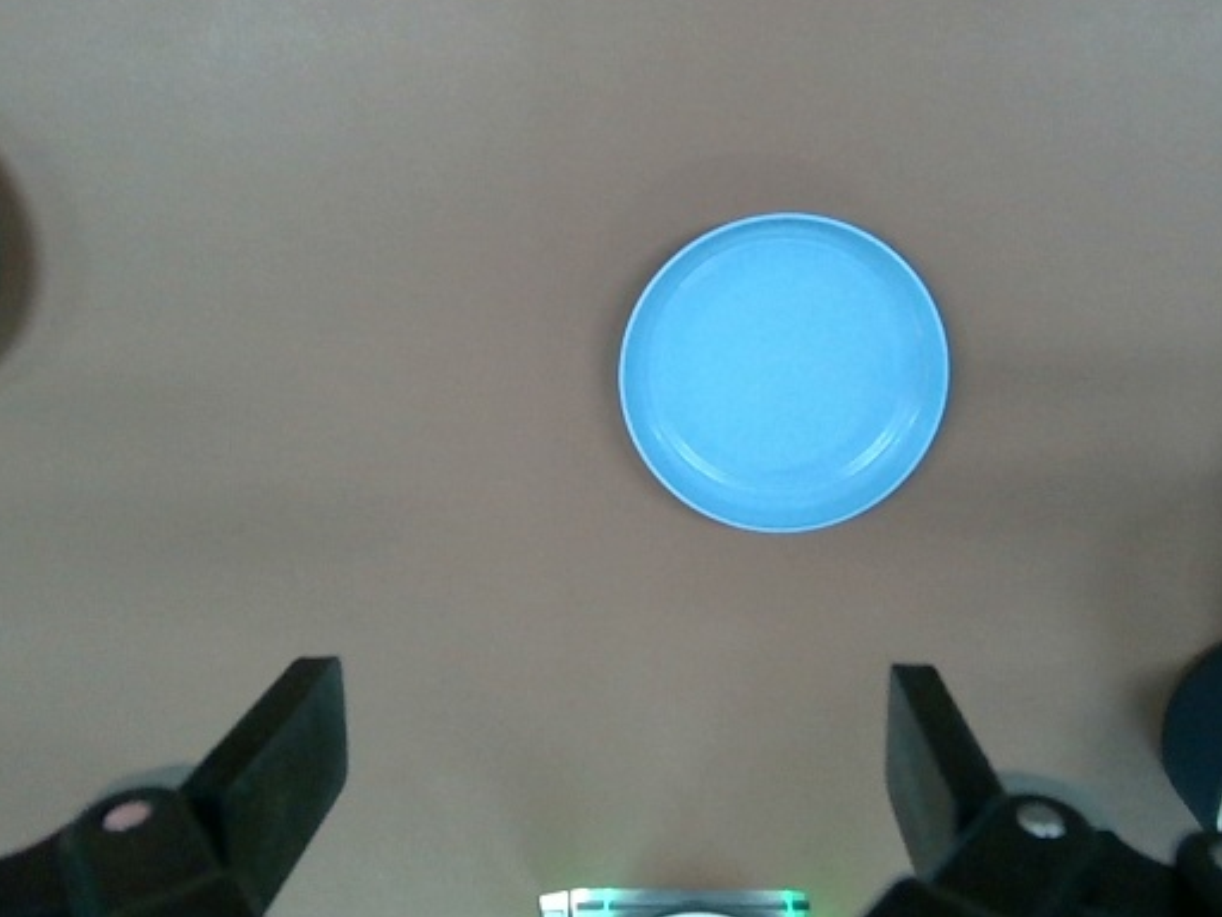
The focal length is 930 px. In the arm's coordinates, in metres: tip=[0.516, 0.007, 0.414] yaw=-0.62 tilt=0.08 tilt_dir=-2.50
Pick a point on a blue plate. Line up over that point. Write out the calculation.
Blue plate: at (784, 368)
Going straight down, the gripper lands at: (678, 317)
Error right in the picture ≈ 0.065 m
Error up in the picture ≈ -0.033 m
Picture right, in the arm's axes = (cos(yaw), sin(yaw)) = (cos(-0.62), sin(-0.62)) = (0.814, -0.581)
Picture up, in the arm's axes = (-sin(yaw), cos(yaw)) = (0.581, 0.814)
Move = error right · picture right + error up · picture up = 0.065 · (0.814, -0.581) + (-0.033) · (0.581, 0.814) = (0.034, -0.065) m
Target = tip + move = (0.516, 0.007) + (0.034, -0.065) = (0.550, -0.058) m
Distance to move = √(0.034² + (-0.065)²) = 0.073 m
Lined up before moving (within 0.02 m)? 0.073 ≥ 0.02, so no
